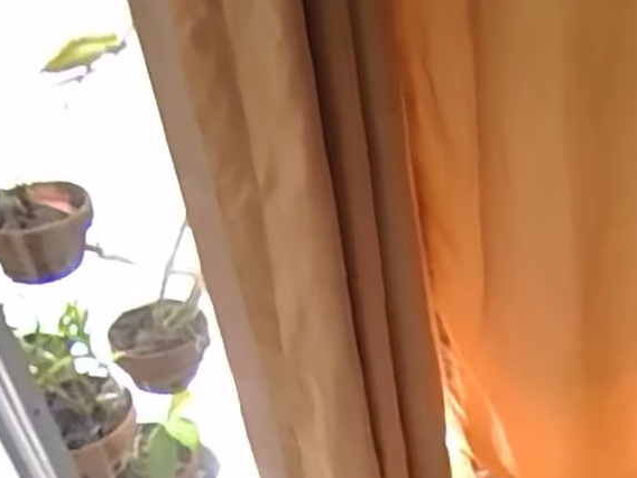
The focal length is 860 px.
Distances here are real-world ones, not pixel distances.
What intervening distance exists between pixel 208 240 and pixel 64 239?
351mm

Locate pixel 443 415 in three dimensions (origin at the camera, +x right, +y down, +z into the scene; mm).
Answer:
(212, 300, 1456)

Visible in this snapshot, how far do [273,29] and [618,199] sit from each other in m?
0.498

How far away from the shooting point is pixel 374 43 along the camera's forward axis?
1.118 metres

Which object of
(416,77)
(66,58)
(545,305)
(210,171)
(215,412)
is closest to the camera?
(210,171)

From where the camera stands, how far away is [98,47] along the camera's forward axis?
138.4 centimetres

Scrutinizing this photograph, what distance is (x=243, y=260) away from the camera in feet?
3.359

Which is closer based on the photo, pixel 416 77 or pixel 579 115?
pixel 579 115

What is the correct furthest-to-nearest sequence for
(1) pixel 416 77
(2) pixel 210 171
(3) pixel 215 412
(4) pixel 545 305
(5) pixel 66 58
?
(3) pixel 215 412 > (5) pixel 66 58 > (4) pixel 545 305 > (1) pixel 416 77 > (2) pixel 210 171

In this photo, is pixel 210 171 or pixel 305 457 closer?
pixel 210 171

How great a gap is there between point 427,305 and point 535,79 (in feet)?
1.709

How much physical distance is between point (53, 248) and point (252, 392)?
0.382 meters

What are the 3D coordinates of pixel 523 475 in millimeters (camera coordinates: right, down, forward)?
(349, 403, 1457)

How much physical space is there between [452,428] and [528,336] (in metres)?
0.283

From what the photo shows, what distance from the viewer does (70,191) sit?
4.583 feet

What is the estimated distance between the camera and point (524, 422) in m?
1.396

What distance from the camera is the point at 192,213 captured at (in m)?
1.015

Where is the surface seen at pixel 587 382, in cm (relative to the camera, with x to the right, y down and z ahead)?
(40.5, 21.6, 128.4)

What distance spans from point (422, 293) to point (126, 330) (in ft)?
1.701

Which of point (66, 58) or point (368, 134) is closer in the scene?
point (368, 134)

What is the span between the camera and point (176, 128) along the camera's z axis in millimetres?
952

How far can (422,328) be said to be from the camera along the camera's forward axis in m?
1.420

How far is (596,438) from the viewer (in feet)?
4.316
